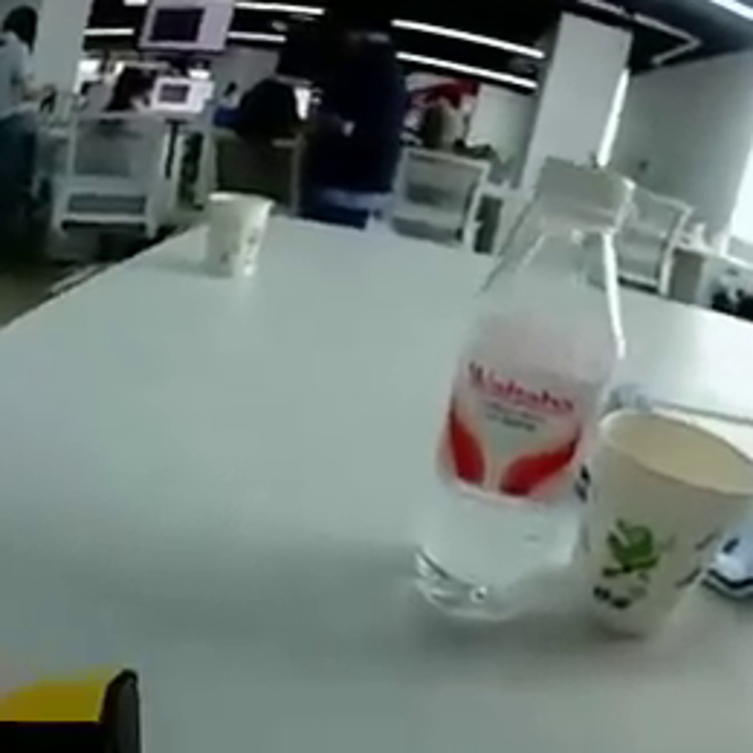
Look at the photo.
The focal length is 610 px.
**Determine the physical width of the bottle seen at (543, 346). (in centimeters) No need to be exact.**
roughly 5 centimeters

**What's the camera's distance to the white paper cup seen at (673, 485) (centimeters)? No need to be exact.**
I'd say 22 centimeters.

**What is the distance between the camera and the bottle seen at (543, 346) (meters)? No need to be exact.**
The depth is 0.19 meters.

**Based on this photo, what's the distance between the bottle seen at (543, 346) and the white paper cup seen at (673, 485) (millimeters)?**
I'd say 74 millimeters.

